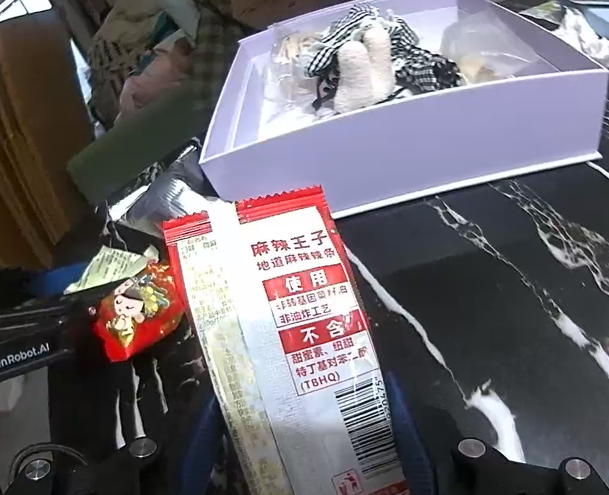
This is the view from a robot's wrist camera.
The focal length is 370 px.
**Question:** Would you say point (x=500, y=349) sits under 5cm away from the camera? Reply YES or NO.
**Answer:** NO

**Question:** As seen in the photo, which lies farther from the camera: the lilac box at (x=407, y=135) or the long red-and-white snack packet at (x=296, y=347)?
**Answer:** the lilac box

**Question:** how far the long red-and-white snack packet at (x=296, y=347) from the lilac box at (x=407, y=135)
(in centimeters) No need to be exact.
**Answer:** 11cm

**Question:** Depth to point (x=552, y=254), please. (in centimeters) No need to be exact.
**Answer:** 14cm

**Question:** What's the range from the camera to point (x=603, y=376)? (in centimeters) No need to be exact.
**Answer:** 10cm

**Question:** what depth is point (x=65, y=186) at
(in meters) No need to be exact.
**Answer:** 0.89m

